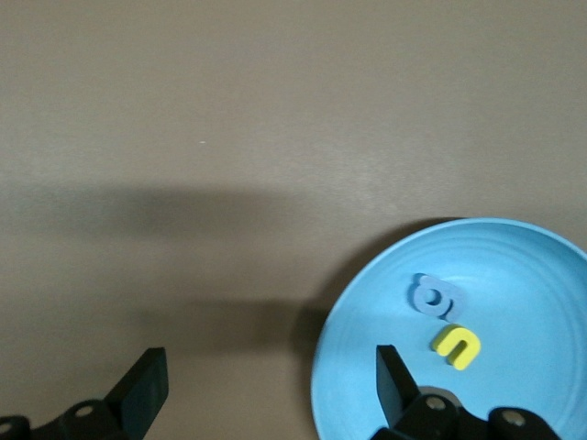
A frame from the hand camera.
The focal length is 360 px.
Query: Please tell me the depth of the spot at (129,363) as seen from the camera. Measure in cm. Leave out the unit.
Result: 22.5
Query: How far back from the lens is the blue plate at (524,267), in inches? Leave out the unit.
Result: 8.6
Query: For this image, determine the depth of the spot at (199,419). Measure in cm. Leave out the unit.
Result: 22.9
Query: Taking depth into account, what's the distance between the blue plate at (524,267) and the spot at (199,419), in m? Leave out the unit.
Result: 0.228
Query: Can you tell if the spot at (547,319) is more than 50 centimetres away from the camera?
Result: No.
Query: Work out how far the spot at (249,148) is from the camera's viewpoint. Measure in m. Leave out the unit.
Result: 0.220
